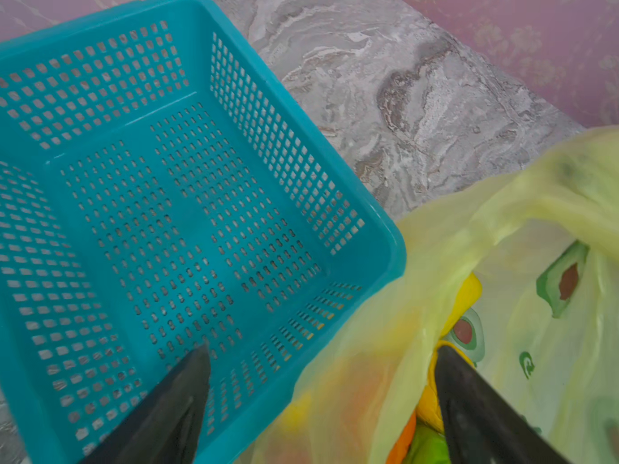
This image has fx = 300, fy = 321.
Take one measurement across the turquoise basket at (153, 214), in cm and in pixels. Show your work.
Actual size ≈ 35.9 cm
Edges: (81, 18), (253, 440)
Size in the image = √((253 − 81)² + (440 − 18)²) = 456 px
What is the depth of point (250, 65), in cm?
29.9
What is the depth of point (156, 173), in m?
0.345
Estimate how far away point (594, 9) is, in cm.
45.4
